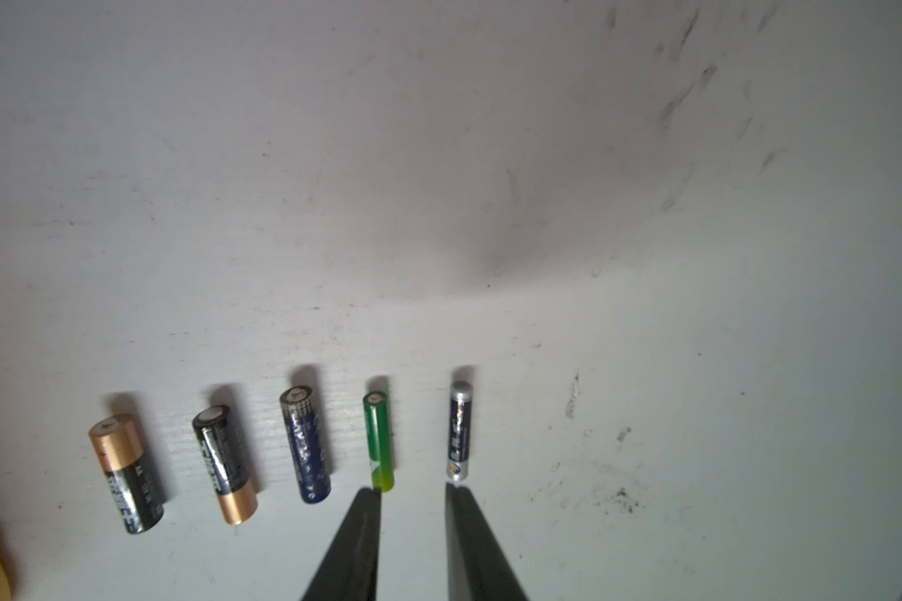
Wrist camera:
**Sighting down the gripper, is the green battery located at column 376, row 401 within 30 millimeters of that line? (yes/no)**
Yes

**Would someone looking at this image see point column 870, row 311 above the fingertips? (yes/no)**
Yes.

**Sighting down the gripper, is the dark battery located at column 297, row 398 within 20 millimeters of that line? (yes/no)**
No

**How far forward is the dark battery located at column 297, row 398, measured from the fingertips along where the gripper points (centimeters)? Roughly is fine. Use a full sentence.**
The forward offset of the dark battery located at column 297, row 398 from the gripper's fingertips along the gripper's axis is 4 centimeters.

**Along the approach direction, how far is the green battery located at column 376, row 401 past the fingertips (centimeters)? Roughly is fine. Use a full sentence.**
In the pointing direction, the distance still to close between the jaws and the green battery located at column 376, row 401 is 5 centimeters.

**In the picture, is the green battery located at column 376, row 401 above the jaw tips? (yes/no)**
Yes.

